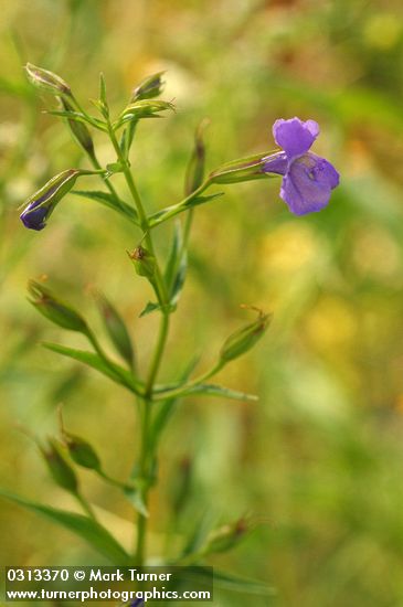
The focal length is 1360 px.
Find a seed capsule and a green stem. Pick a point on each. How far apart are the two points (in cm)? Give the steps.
Seed capsule: pixel (244, 338), depth ≈ 34.2 cm
Green stem: pixel (155, 359), depth ≈ 33.4 cm
Offset across the image ≈ 2.3 cm
Depth offset = 34.2 − 33.4 = 0.8 cm
Total distance = √(offset across the image² + depth offset²) = √(2.3² + 0.8²) = 2.4 cm
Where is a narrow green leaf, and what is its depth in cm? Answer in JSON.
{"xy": [97, 364], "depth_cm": 33.1}
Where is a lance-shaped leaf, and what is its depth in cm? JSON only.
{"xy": [201, 392], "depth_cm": 33.1}
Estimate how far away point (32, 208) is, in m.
0.304
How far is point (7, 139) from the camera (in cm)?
45.4
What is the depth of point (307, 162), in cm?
31.2
